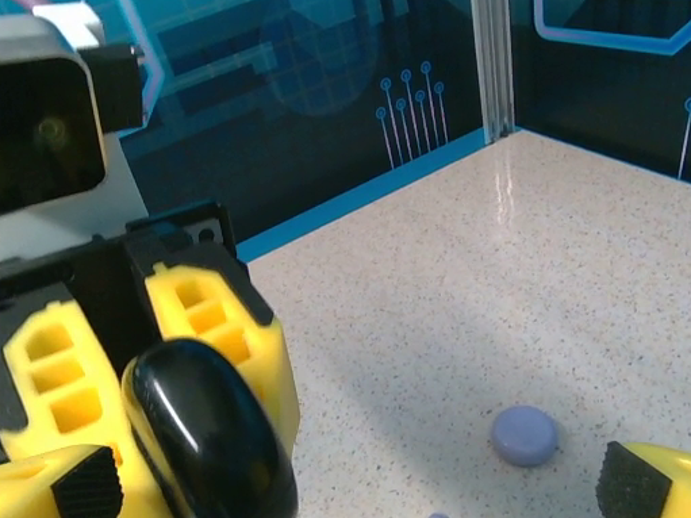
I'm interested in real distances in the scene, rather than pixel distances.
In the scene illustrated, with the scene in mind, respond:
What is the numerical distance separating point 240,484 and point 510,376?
1.376ft

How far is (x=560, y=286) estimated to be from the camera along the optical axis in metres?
0.551

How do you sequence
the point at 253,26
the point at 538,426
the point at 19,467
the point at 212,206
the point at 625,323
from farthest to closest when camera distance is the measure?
the point at 253,26 > the point at 625,323 > the point at 538,426 > the point at 212,206 > the point at 19,467

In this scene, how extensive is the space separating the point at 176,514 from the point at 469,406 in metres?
0.385

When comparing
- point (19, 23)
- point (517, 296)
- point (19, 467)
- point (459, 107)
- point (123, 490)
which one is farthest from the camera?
point (459, 107)

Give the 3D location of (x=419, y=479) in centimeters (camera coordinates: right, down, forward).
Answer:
(5.9, 17.4, 41.2)

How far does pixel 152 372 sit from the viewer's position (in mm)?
103

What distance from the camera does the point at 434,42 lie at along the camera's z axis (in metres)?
0.822

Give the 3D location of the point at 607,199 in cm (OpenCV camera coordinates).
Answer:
(32.8, -7.4, 65.7)

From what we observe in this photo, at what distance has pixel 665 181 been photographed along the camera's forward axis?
65.7 centimetres

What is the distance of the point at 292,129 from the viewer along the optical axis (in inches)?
30.47

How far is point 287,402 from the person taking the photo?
13.9 centimetres

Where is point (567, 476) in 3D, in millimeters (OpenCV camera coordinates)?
(165, 162, 385)

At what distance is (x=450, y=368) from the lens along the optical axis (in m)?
0.497

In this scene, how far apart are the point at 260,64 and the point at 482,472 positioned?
22.47 inches

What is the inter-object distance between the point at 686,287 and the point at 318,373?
0.370 m

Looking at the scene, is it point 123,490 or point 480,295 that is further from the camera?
point 480,295

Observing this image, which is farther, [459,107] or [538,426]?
[459,107]

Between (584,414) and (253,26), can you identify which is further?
(253,26)

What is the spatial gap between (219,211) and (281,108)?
596mm

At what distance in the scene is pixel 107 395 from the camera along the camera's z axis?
0.120 meters

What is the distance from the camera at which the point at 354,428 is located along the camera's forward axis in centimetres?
46.7

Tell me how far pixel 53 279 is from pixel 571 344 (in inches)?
17.63
